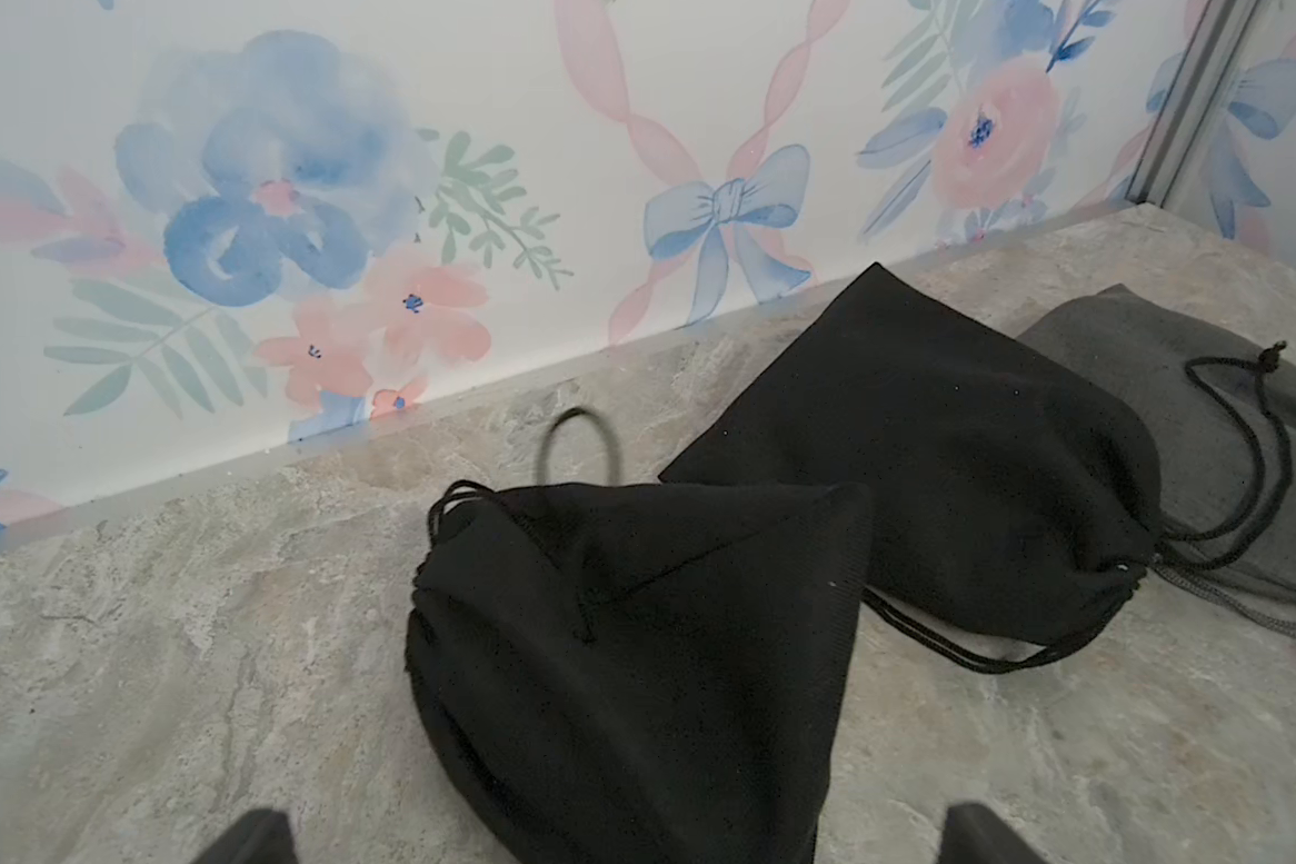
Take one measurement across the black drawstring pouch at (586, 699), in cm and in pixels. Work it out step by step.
Actual size ~ 15.9 cm
Edge pixels: (409, 673), (833, 737)
Size in pixels = sqrt((833 - 409)**2 + (737 - 673)**2) = 429 px
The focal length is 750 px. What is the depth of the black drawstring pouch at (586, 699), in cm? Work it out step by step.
Distance = focal length * actual size / size in pixels = 750 * 15.9 / 429 = 27.8 cm
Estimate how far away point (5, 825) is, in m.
0.30
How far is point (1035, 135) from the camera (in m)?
0.66
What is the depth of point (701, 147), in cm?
51.7
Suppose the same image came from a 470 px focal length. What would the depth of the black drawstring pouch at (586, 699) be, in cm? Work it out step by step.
Distance = focal length * actual size / size in pixels = 470 * 15.9 / 429 = 17.4 cm
